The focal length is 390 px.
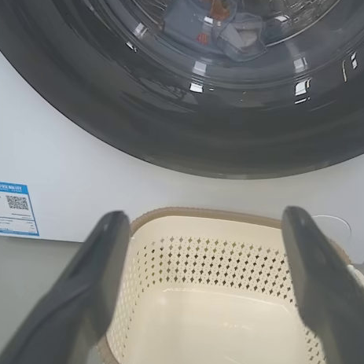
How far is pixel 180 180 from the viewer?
47.2 centimetres

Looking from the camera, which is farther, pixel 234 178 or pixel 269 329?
pixel 269 329

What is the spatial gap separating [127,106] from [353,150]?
0.737 ft

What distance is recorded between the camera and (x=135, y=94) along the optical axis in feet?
1.19

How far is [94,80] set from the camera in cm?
34.9

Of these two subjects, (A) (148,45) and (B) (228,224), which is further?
(B) (228,224)

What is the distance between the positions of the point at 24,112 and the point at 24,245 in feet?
0.80

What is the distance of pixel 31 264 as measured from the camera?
0.56 m

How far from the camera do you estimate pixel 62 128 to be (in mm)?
423

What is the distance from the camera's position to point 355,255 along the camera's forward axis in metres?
0.57

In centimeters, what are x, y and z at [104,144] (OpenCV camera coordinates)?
(-8.5, -4.2, 43.6)

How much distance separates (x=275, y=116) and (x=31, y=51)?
0.23 meters

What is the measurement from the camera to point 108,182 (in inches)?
18.83

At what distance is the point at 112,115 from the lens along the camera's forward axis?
36.9 centimetres

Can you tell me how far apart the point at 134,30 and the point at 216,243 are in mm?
284

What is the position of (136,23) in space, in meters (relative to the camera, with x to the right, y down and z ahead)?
(-0.043, -0.153, 0.365)
